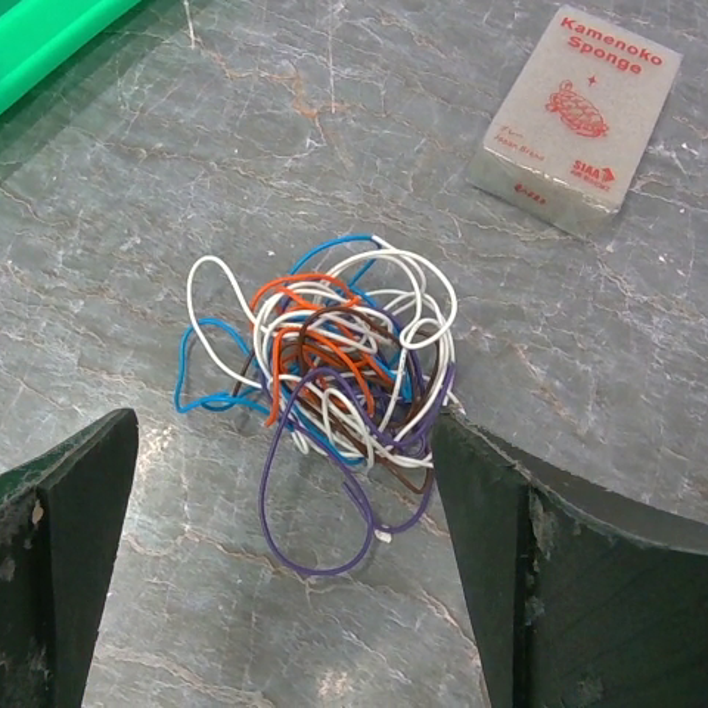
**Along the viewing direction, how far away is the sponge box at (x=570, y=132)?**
It's 26.9 centimetres away.

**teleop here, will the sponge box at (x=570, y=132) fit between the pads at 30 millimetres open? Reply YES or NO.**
NO.

